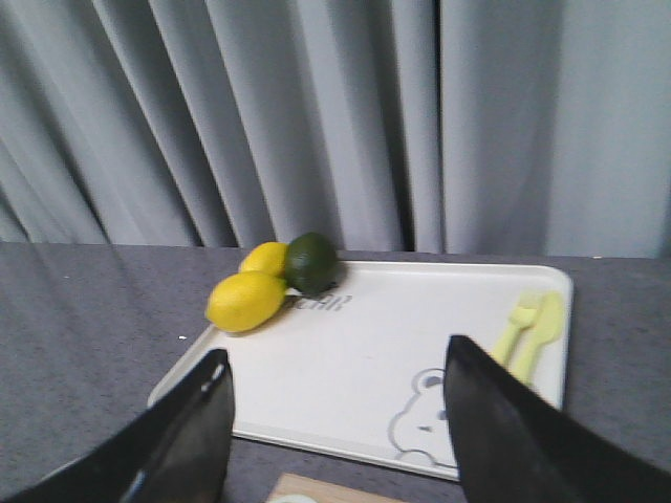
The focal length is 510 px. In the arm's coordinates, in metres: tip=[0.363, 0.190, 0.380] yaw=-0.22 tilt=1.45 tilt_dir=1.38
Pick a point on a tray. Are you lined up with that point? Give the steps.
Tray: pixel (356, 367)
Where the gripper would land, going straight down: below the image
Gap right in the image: about -0.051 m
Gap up in the image: about 0.300 m
Image right, in the arm's axes = (cos(yaw), sin(yaw)) = (cos(-0.22), sin(-0.22)) = (0.976, -0.218)
Image up, in the arm's axes = (-sin(yaw), cos(yaw)) = (0.218, 0.976)
Move = gap right * image right + gap up * image up = -0.051 * (0.976, -0.218) + 0.300 * (0.218, 0.976) = (0.016, 0.304) m
Target = tip + move = (0.363, 0.190) + (0.016, 0.304) = (0.379, 0.494) m
Length of the move = sqrt(0.016^2 + 0.304^2) = 0.304 m
Lined up (within 0.02 m)? 0.304 >= 0.02, so no
